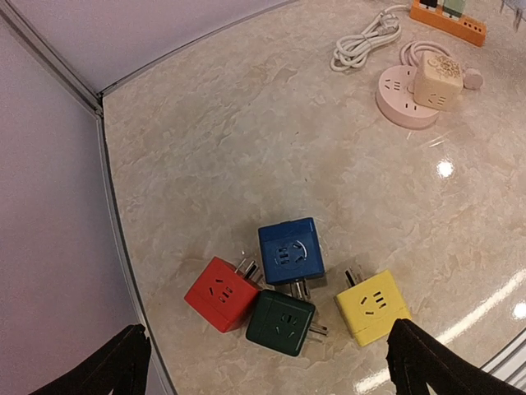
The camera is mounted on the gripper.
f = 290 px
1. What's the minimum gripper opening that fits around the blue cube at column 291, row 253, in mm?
59 mm
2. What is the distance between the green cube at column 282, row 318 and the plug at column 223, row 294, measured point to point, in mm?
Looks like 64 mm.
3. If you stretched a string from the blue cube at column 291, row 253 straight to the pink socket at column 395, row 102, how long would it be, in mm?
Around 251 mm, point to point.
